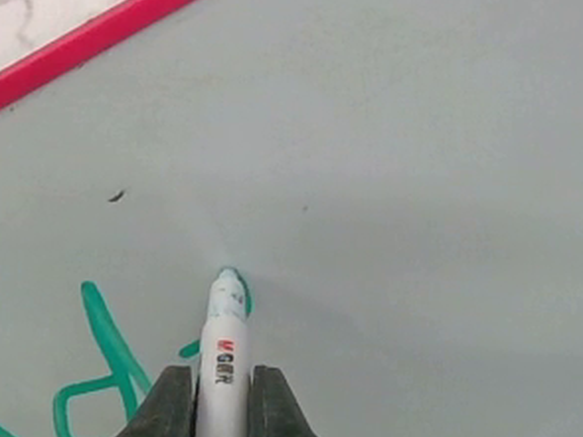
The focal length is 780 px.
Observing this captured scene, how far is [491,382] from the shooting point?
22.1 centimetres

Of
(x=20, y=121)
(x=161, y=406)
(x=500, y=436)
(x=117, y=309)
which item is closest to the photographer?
(x=161, y=406)

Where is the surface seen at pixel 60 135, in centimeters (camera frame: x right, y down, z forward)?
(-4.6, -1.6, 15.4)

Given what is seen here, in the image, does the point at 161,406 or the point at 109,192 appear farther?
the point at 109,192

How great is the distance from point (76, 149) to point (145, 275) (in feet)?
0.11

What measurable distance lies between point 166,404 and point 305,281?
6.7 cm

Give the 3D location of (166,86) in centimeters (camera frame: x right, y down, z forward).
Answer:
(-2.5, -2.6, 15.4)

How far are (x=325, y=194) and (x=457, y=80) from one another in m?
0.04

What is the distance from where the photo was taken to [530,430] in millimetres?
241

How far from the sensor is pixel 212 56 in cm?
15.3

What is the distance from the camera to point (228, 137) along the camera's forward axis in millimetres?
161

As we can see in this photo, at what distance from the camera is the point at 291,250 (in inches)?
6.92

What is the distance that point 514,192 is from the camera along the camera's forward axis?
182 mm

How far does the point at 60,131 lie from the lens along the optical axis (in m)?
0.15

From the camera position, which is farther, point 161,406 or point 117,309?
point 117,309

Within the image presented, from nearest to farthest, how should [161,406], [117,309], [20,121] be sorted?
[161,406], [20,121], [117,309]

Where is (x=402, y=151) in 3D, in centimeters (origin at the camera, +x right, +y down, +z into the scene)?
(2.4, -1.4, 17.1)

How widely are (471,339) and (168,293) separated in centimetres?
7.9

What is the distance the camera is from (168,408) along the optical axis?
0.12 m

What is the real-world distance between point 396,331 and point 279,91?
6.9cm

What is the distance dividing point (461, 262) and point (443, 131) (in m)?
0.03

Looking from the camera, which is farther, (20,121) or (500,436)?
(500,436)

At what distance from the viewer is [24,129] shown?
0.500 feet
